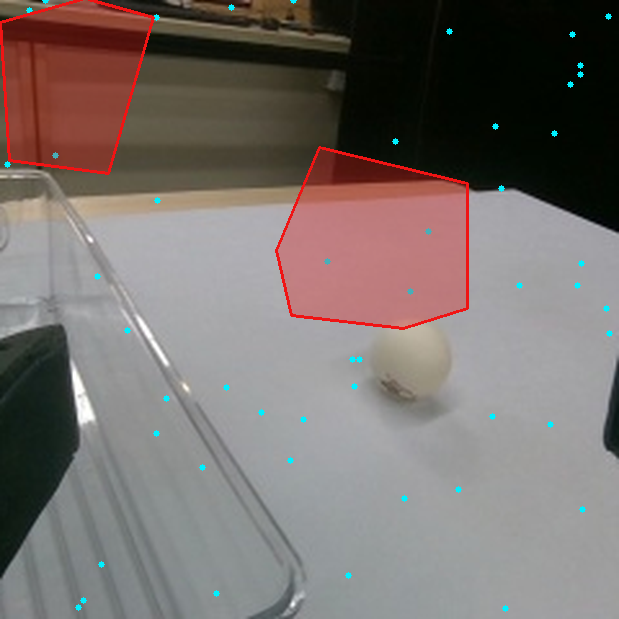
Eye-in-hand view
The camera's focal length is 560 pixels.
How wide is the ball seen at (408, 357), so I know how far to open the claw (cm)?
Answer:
3.7
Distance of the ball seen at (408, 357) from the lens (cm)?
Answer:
25.8
